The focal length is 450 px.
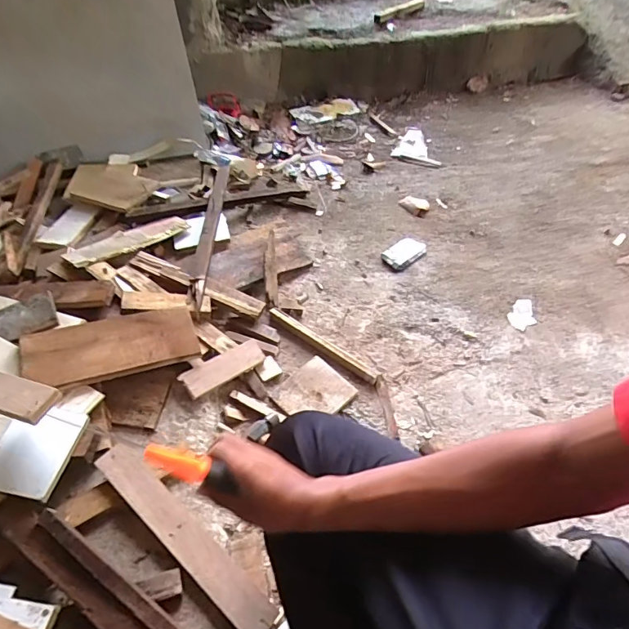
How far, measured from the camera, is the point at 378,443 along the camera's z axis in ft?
1.733

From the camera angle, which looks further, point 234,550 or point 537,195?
point 537,195

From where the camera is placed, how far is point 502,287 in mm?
1118

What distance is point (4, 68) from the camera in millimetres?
1223

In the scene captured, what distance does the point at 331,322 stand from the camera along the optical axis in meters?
1.009

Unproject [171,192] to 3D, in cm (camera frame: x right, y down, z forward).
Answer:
(-39.1, -33.5, 123.5)

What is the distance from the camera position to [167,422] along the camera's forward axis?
79.3 centimetres

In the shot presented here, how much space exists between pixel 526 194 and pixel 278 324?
938 mm

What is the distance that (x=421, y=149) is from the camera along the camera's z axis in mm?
1532

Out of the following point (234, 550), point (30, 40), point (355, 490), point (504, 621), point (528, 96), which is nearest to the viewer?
point (504, 621)

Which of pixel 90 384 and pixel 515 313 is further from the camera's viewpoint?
pixel 515 313

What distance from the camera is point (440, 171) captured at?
1486 mm

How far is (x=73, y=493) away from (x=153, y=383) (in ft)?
0.686

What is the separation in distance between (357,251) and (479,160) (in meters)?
0.648

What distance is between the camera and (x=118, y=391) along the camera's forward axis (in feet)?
2.597

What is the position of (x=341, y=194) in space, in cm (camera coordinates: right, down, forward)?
(8.2, -36.1, 135.5)

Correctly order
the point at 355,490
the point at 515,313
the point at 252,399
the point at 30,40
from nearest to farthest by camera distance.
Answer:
the point at 355,490 → the point at 252,399 → the point at 515,313 → the point at 30,40

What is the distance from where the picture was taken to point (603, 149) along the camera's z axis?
1635 millimetres

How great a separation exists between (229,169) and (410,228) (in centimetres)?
54.6

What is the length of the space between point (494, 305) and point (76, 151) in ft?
3.944

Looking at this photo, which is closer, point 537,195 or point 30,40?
point 30,40

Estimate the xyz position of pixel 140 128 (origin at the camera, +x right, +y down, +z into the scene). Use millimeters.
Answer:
(-544, -583, 1410)

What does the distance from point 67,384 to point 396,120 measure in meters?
1.383
